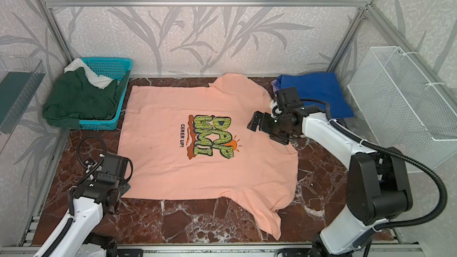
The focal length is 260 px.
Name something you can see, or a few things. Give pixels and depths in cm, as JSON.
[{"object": "dark green t-shirt", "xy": [70, 99], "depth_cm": 105.8}, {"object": "white t-shirt", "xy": [101, 81], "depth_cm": 121.0}]
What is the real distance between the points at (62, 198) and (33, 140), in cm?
24.1
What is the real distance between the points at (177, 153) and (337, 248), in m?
0.564
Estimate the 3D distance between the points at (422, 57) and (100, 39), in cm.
114.4
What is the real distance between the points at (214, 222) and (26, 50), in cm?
86.0
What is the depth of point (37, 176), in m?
0.964
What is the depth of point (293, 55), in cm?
120.6
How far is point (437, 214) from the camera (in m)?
0.444
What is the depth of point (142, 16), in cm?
104.4
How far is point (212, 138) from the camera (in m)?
1.024
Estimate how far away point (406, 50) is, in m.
0.801
